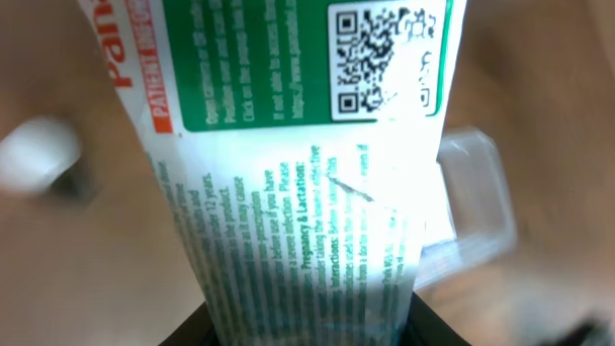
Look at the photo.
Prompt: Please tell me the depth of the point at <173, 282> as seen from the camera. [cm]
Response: 30

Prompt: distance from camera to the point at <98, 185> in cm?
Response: 28

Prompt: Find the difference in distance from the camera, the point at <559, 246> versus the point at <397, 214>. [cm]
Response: 52

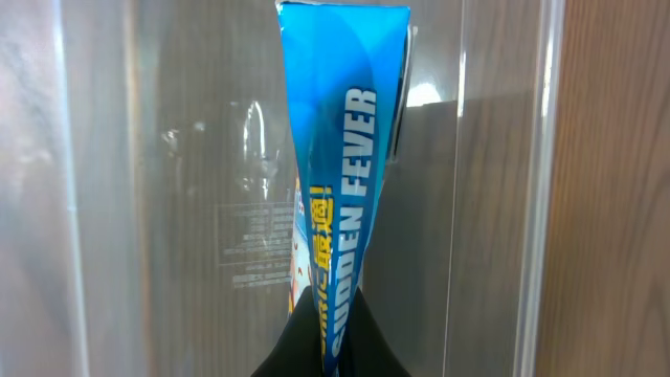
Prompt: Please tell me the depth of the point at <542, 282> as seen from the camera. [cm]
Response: 25

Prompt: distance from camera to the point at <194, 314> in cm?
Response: 16

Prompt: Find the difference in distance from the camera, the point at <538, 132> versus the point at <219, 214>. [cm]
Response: 7

